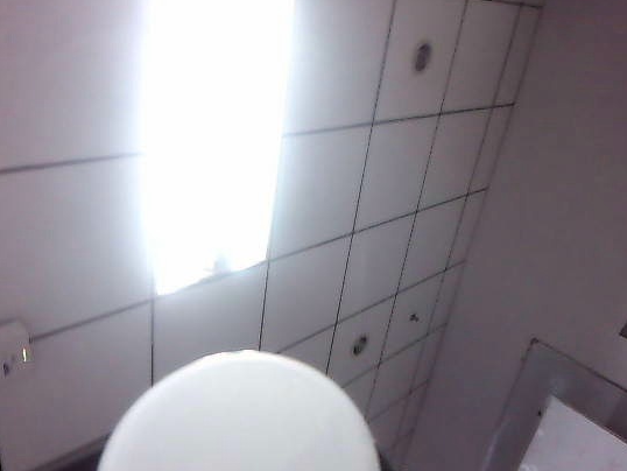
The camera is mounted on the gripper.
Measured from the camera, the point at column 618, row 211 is 3.0 m away.
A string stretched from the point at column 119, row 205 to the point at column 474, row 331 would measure 2.9 m.
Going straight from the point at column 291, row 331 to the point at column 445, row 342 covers 1.8 m.
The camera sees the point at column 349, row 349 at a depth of 3.3 m.
